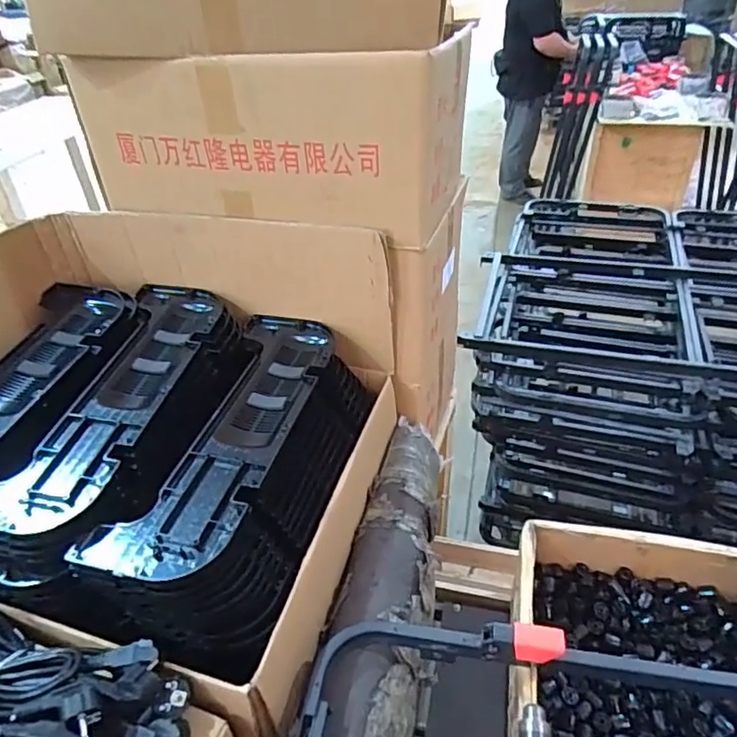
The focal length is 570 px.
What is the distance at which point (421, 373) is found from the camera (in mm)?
977

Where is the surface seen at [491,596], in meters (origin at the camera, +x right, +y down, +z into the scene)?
(0.208, 0.386, 0.966)

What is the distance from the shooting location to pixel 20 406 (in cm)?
75.9

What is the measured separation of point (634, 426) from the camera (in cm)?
135.6

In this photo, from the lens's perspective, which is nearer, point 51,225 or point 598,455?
point 51,225

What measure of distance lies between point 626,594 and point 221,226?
81.9 cm

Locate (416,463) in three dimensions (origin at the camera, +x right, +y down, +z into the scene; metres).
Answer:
(0.078, 0.156, 0.930)

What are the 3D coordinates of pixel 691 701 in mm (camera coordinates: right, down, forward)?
(408, 421, 721)

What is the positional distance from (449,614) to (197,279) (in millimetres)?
697

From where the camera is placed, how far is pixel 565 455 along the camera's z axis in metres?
1.502

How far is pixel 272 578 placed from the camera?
68.8 centimetres

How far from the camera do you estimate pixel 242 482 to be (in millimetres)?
687

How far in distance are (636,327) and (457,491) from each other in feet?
2.565

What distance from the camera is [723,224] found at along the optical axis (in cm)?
207.0

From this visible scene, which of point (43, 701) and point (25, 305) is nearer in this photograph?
point (43, 701)

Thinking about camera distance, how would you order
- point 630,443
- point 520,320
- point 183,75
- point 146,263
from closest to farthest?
point 183,75, point 146,263, point 630,443, point 520,320

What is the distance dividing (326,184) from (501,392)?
2.527ft

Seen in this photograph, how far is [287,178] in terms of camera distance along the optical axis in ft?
2.673

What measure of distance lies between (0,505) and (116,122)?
555 millimetres

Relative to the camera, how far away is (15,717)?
493 millimetres

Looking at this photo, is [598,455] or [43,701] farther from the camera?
[598,455]

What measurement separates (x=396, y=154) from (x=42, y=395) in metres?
0.575

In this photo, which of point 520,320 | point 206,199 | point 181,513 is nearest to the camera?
point 181,513
